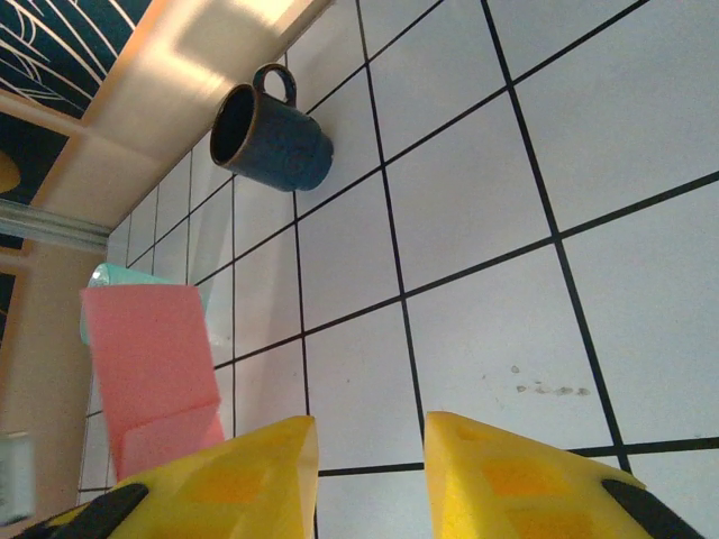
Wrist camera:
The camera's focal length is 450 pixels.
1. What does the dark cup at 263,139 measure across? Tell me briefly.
It measures about 76 mm.
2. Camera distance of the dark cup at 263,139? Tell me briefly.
Looks like 312 mm.
